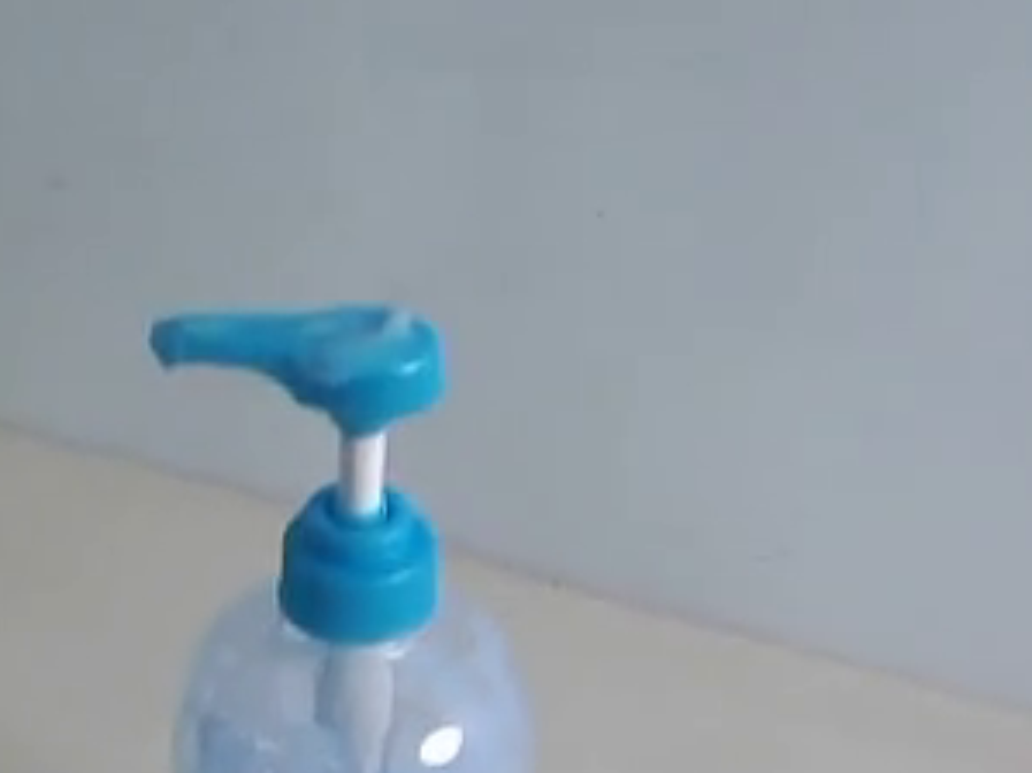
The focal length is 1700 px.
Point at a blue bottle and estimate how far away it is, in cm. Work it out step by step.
Position in the image: (353, 754)
Endpoints: (175, 770), (530, 755)
Apparent size = √((530 − 175)² + (770 − 755)²) = 355 px
Real size ≈ 8.4 cm
Depth = focal length × real size ÷ apparent size = 1700 × 8.4 ÷ 355 = 40.2 cm
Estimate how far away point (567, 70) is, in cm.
60.7
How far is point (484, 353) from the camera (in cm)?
69.2
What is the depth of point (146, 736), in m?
0.650
